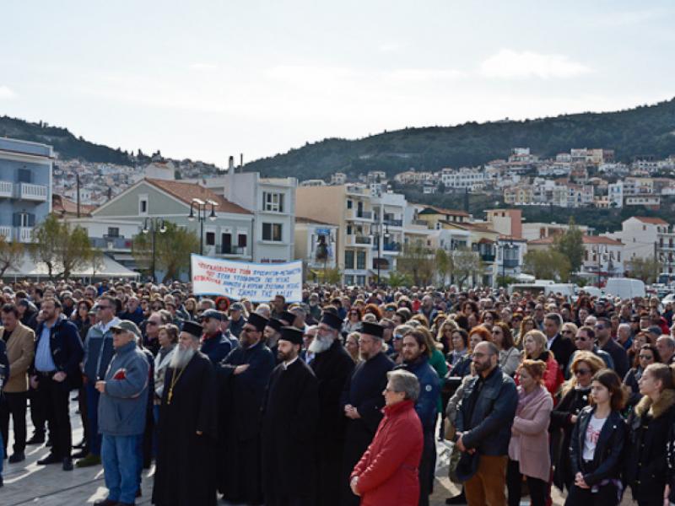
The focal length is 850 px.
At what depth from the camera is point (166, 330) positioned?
365 inches

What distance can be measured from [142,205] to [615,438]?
57867 millimetres

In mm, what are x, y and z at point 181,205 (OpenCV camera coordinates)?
(-10871, -3329, 59344)

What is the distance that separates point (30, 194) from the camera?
5031 centimetres

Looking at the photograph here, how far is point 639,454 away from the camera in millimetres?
6547

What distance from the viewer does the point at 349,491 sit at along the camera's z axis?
24.9 ft

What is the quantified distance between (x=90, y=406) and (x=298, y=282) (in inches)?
362

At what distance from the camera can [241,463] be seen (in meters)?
8.77

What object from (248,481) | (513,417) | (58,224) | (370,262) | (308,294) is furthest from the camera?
(370,262)

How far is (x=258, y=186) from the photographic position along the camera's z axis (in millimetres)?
63406

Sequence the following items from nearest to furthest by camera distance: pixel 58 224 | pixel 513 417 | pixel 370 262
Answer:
pixel 513 417 → pixel 58 224 → pixel 370 262

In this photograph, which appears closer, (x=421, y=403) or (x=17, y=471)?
(x=421, y=403)

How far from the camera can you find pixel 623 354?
1135cm

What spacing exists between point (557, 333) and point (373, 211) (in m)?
64.7

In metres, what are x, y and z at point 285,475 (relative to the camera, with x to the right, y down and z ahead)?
(-0.46, 1.98, 7.58)

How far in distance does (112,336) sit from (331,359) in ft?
8.80

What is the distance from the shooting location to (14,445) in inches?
402

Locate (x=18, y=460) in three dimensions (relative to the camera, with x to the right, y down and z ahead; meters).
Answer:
(-3.83, 2.48, 10.19)

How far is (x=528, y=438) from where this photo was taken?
7625 millimetres

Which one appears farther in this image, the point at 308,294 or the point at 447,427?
the point at 308,294

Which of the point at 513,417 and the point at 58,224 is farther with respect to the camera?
the point at 58,224

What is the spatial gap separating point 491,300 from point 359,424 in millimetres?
14033

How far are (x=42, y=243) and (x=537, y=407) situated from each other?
1550 inches
